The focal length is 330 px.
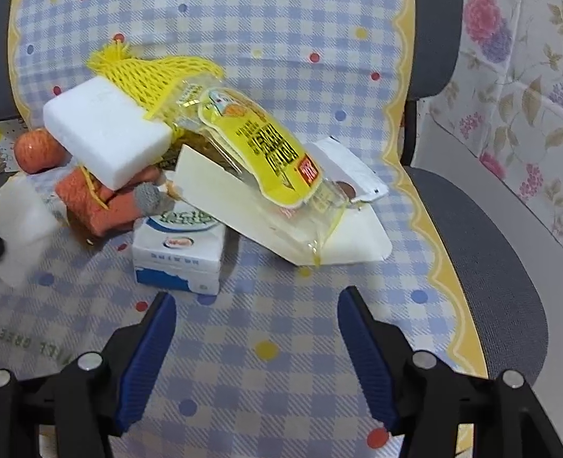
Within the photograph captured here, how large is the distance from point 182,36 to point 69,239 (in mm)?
269

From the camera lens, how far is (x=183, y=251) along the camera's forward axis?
0.215 meters

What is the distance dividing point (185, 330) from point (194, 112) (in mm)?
166

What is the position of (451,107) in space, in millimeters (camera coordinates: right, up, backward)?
(373, 255, -605)

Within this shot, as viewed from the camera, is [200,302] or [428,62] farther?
[428,62]

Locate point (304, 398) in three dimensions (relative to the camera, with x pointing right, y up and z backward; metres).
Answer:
(0.016, -0.106, -0.186)

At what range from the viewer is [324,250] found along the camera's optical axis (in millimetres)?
285

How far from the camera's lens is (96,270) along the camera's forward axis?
0.237 m

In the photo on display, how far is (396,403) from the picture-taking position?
0.223ft

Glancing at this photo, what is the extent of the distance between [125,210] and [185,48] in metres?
0.233

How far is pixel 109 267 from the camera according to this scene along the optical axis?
0.790 feet

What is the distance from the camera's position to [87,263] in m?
0.241

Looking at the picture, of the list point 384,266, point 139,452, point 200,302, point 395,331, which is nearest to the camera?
point 395,331

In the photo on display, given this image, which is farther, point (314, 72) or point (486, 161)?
point (486, 161)

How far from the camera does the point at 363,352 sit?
0.300 feet

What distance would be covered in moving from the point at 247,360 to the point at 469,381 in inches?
6.14

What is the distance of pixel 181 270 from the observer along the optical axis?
220 millimetres

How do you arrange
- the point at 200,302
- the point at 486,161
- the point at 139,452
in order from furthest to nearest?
the point at 486,161 → the point at 200,302 → the point at 139,452

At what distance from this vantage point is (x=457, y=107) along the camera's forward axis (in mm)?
587

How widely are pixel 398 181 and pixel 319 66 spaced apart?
6.76 inches

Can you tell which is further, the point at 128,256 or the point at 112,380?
the point at 128,256

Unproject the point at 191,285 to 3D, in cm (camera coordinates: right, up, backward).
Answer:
(-6.5, -4.1, -23.0)
